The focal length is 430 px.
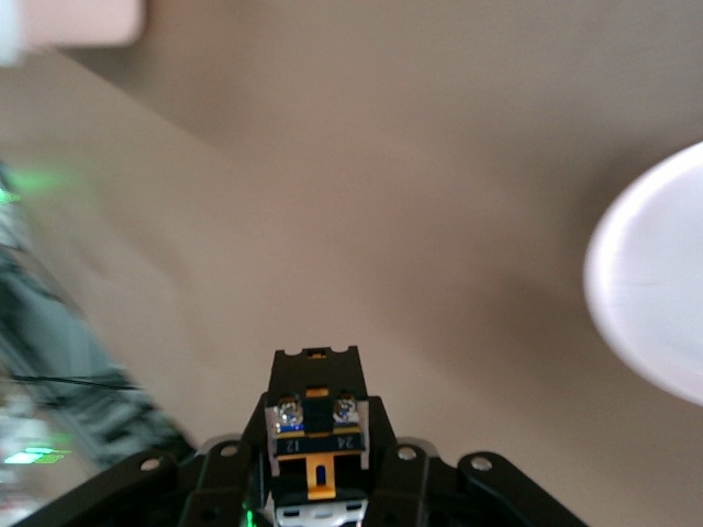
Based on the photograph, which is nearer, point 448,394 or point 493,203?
point 493,203

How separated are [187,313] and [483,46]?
524mm

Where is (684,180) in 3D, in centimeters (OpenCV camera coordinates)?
(20.2, -5.2, 25.7)

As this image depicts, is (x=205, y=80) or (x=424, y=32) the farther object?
(x=205, y=80)

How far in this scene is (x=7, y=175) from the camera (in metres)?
0.821

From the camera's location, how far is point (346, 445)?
0.127 meters

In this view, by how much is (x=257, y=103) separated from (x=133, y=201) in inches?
11.62

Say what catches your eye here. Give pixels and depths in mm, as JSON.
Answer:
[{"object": "switch", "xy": [316, 427], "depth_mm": 127}, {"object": "pink plate", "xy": [658, 287], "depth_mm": 284}]

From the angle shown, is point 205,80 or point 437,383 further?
point 205,80

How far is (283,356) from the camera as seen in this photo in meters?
0.152

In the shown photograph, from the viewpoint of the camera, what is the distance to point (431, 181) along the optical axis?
0.355 metres

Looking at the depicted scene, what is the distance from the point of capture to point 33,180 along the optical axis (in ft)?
2.511

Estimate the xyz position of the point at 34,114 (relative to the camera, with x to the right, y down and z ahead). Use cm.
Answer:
(-51.9, -24.5, 68.4)

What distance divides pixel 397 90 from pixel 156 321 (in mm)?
546

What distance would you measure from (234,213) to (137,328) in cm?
37.4

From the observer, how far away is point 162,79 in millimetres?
492

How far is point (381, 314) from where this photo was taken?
0.428 m

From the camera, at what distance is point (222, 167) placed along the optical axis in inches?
19.11
